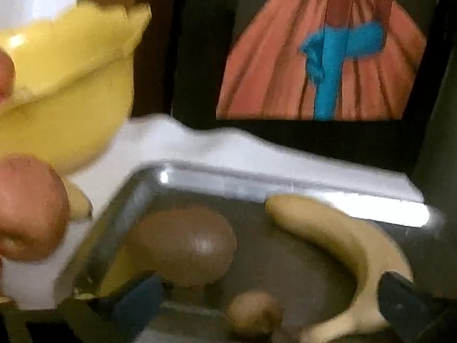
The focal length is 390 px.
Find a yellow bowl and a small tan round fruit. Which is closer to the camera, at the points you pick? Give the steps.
Yellow bowl: at (67, 107), depth ~ 24.3 cm
Small tan round fruit: at (255, 313), depth ~ 19.9 cm
Depths: 19.9 < 24.3
Closer to the camera: small tan round fruit
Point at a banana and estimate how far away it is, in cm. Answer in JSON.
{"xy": [357, 242], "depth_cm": 26.0}
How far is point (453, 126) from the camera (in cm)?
132.7
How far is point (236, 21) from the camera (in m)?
0.680
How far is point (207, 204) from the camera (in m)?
0.322
